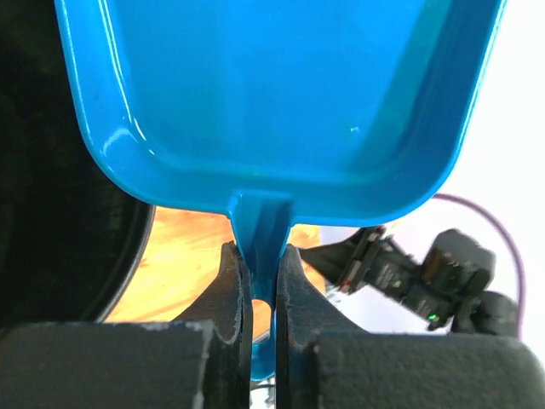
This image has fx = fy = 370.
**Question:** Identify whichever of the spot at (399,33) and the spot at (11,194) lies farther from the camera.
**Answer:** the spot at (11,194)

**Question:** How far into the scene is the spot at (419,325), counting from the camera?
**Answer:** 88.5 cm

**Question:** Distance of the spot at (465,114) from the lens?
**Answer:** 10.4 cm

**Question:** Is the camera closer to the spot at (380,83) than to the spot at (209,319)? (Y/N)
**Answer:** N

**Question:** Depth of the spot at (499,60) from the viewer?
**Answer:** 72.4 cm

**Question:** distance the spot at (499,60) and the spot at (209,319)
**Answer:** 85.3 cm

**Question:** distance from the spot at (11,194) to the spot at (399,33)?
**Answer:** 36.2 cm

